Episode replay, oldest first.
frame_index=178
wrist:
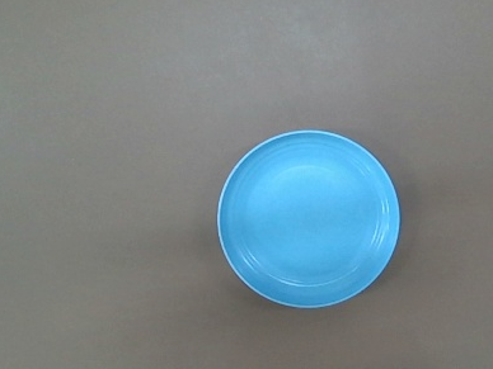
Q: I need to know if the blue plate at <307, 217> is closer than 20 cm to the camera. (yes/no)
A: no
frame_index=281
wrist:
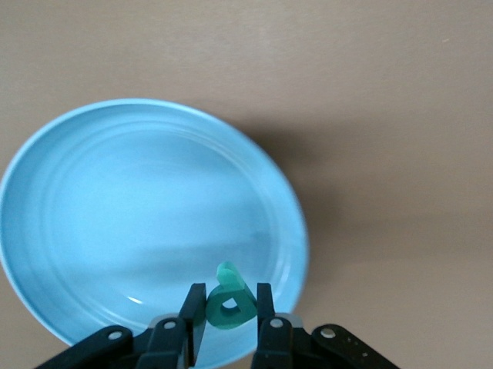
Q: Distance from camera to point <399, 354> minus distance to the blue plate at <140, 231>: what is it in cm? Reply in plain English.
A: Point <399, 354> is 3.5 cm farther back.
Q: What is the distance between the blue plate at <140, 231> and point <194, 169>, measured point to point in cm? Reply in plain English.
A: Best guess: 6.0 cm.
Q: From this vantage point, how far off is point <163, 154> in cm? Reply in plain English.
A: It's 19.1 cm away.
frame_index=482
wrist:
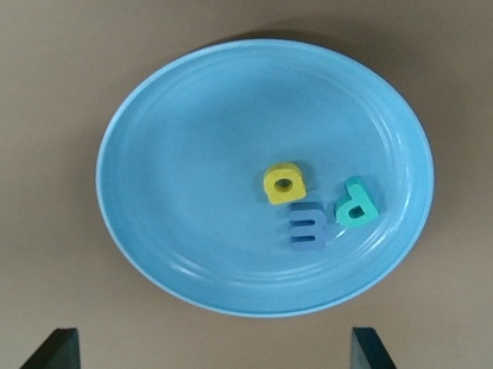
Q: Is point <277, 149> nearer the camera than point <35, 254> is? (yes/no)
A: yes
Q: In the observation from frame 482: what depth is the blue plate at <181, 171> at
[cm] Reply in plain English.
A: Approximately 28.7 cm.
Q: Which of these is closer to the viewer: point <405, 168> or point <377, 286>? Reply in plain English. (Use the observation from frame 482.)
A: Closer: point <405, 168>
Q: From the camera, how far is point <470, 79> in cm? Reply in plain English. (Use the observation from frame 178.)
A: Its depth is about 51.7 cm.
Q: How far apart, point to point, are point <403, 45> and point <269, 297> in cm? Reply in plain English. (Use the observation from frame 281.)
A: I'd say 16.2 cm.
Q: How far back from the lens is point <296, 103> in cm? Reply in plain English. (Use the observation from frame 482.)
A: It's roughly 26.1 cm from the lens.
